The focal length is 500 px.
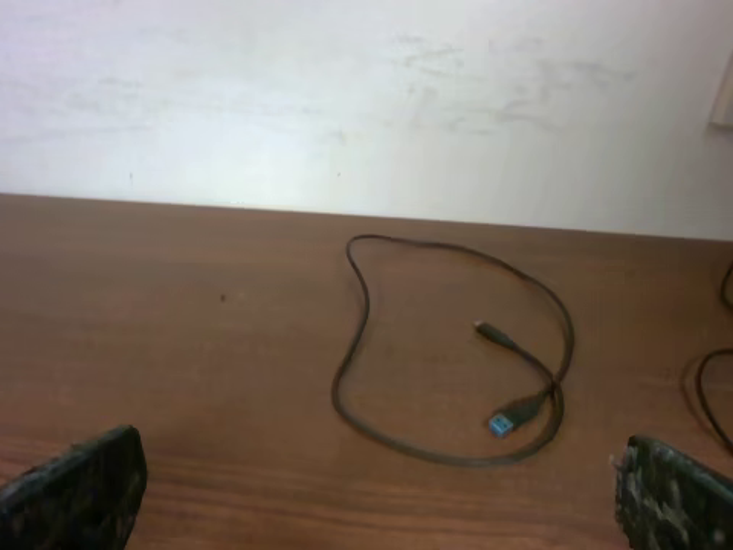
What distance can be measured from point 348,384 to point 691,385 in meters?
0.26

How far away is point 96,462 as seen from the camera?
81 mm

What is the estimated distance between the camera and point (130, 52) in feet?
1.84

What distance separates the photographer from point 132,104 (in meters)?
0.59

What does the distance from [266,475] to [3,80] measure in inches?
22.79

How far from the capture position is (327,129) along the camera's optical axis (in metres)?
0.58

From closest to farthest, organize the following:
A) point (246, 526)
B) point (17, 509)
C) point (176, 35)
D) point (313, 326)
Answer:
point (17, 509)
point (246, 526)
point (313, 326)
point (176, 35)

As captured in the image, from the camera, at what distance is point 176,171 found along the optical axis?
62.4 cm

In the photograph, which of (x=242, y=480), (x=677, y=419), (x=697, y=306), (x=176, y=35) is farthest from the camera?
(x=176, y=35)

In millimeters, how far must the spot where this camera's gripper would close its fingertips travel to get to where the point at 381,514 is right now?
203

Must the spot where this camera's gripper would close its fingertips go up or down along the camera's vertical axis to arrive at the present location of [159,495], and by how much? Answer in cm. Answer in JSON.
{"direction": "down", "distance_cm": 8.9}

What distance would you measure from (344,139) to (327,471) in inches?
15.75

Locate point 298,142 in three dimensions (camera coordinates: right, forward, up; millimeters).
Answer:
(-80, 593, 157)

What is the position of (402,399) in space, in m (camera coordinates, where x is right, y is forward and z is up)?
(0.026, 0.350, -0.088)

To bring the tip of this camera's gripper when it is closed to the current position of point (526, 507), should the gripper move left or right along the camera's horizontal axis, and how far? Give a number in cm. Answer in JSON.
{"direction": "right", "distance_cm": 8.8}

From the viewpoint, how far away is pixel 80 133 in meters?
0.61

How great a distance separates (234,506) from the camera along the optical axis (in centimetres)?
27.6

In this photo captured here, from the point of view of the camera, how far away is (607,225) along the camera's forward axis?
609mm

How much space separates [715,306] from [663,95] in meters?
0.24

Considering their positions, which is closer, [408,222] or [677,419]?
[677,419]

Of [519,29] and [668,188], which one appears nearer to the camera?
[519,29]

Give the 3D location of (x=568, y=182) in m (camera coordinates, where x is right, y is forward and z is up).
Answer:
(0.245, 0.587, 0.112)

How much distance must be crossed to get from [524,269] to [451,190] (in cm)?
14.4

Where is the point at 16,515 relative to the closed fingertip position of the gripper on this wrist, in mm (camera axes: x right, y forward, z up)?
(-48, -30, 4)

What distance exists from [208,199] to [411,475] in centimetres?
46.5

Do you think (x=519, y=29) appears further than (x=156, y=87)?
No

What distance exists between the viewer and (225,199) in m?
0.64
